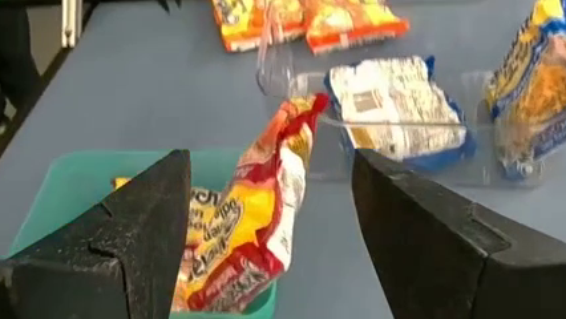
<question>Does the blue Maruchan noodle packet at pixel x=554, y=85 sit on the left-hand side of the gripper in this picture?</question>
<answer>No.</answer>
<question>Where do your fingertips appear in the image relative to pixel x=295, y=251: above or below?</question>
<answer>Above.</answer>
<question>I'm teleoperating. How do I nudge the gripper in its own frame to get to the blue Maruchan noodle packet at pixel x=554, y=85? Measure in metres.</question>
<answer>0.215 right, 0.043 down, 0.195 forward</answer>
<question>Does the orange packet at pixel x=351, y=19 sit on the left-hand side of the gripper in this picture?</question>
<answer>No.</answer>
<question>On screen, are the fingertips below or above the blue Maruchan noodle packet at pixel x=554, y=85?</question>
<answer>Below.</answer>
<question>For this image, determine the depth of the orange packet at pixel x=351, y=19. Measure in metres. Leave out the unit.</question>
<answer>0.498</answer>
